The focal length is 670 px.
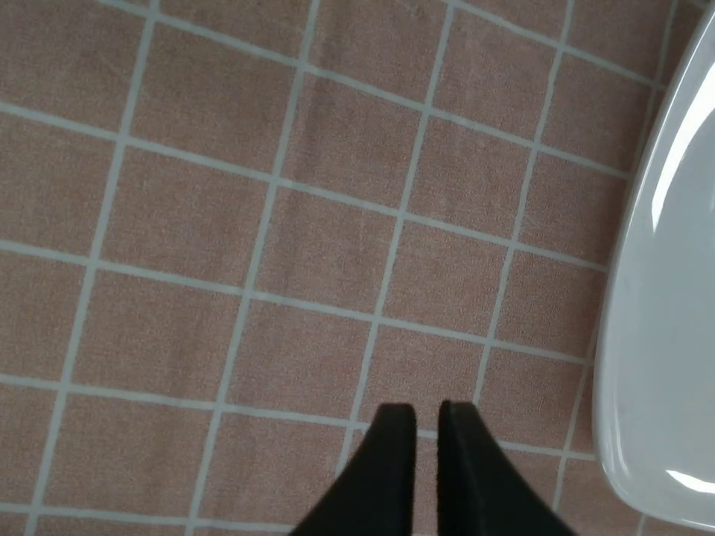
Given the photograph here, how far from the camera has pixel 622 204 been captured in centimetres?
27.6

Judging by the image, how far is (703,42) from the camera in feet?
0.854

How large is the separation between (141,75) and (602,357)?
19.7 cm

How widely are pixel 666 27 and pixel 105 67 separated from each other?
0.717 ft

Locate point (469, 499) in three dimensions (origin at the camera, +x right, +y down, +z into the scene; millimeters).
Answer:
(14, 29, 83)

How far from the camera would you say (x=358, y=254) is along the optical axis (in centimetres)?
24.2

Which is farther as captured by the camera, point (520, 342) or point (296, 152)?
point (520, 342)

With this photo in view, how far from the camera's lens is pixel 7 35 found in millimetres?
204

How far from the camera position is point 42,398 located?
21.3cm

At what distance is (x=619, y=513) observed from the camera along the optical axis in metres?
0.288

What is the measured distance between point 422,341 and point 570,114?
108mm

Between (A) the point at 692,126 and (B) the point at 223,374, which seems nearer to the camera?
(B) the point at 223,374

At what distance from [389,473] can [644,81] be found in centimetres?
24.2

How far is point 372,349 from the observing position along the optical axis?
0.246 metres

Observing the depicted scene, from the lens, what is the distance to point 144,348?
22.1 cm

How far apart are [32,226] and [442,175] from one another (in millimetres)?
136

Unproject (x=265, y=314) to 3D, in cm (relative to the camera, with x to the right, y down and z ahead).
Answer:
(-3.1, 1.6, 23.3)

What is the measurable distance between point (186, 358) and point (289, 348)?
0.034 metres

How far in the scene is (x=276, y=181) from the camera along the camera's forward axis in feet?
0.757

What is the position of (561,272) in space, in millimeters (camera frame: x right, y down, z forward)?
(83, 2, 269)

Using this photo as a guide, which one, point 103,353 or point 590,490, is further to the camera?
point 590,490
